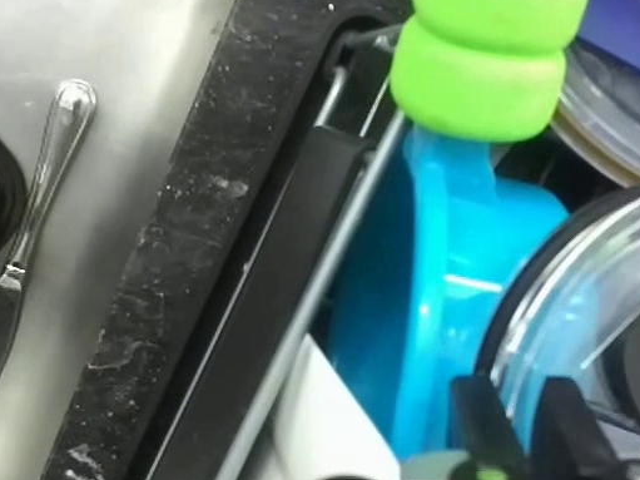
What's the range from the camera to the knife at pixel x=19, y=260? About 52 cm
What's the range from the camera to the bright green handle at pixel x=489, y=34? About 19 cm
What's the range from the camera to point x=174, y=100? About 50 cm
What's the range from the camera to point x=613, y=139? About 21 cm
What's the range from the camera to point x=561, y=459? About 15 cm
What's the range from the camera to point x=351, y=406? About 21 cm
